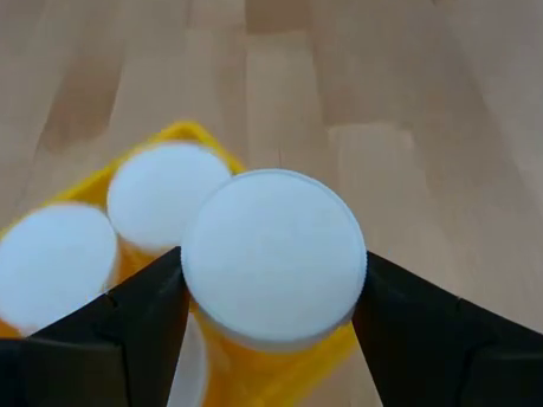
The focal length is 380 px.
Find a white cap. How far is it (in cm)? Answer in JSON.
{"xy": [273, 253], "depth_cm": 9.1}
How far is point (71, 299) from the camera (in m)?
0.113
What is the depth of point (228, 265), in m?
0.091
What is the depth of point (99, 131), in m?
0.252
